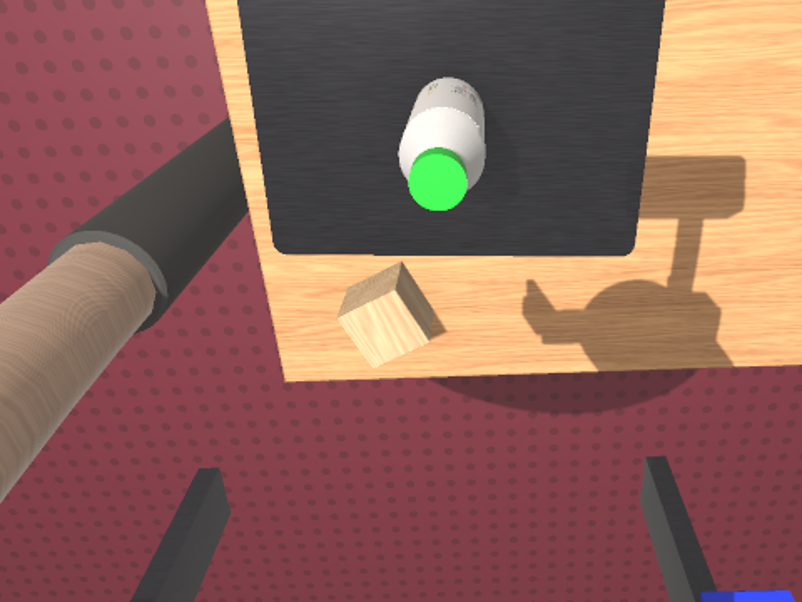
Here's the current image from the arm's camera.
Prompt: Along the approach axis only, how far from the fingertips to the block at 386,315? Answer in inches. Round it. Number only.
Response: 13

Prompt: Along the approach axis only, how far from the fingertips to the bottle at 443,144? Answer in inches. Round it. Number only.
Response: 10

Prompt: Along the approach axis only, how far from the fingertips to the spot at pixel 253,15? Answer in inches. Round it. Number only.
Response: 15

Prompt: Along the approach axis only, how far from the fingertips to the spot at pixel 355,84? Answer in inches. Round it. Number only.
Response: 15

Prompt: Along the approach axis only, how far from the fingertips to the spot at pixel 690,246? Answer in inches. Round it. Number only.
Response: 15

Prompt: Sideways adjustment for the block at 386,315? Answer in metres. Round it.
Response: 0.05 left

